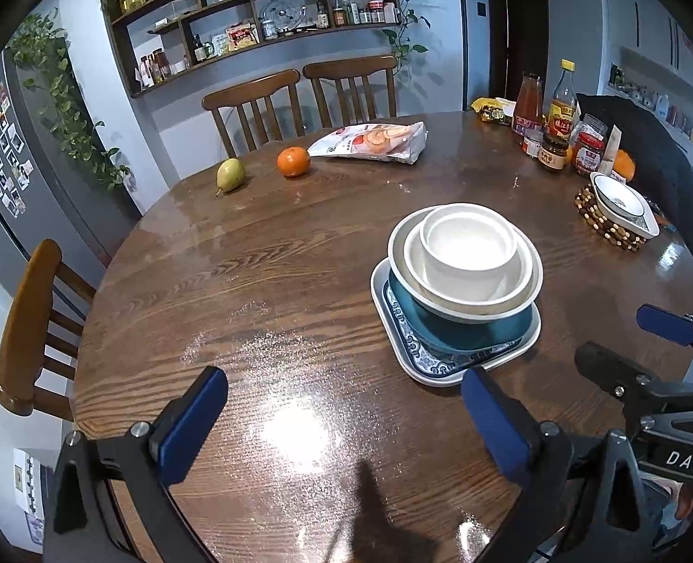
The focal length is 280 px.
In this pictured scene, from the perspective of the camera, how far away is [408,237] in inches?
9.71

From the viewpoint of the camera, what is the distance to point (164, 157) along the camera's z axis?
1.138 metres

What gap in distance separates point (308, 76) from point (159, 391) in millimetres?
1261

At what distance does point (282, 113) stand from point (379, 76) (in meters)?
0.532

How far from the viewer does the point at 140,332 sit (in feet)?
1.004

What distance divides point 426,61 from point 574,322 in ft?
5.226

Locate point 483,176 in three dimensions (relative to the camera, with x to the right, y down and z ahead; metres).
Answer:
(0.238, -0.185, 0.426)

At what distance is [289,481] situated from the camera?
0.185 metres

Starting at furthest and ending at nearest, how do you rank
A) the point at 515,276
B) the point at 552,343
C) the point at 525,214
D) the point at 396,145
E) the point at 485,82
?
1. the point at 485,82
2. the point at 396,145
3. the point at 525,214
4. the point at 552,343
5. the point at 515,276

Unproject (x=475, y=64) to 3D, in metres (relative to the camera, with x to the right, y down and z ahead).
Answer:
(1.510, -2.591, 2.326)

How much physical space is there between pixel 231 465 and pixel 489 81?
3.992 metres

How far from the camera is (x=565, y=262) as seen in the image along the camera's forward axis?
287 millimetres

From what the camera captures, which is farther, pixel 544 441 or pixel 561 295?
pixel 561 295

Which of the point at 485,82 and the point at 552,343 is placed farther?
the point at 485,82

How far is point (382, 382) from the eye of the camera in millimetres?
234

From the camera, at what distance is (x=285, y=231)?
1.271ft

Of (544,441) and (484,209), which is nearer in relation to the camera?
(544,441)

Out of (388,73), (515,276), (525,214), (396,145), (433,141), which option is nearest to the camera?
(515,276)

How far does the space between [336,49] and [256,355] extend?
145.1cm

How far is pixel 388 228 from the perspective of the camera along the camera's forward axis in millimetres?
364

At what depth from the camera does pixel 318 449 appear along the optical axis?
0.661 ft

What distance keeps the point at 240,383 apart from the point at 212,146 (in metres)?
1.426

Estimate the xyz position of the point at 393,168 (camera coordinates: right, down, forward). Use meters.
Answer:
(0.082, -0.201, 0.467)
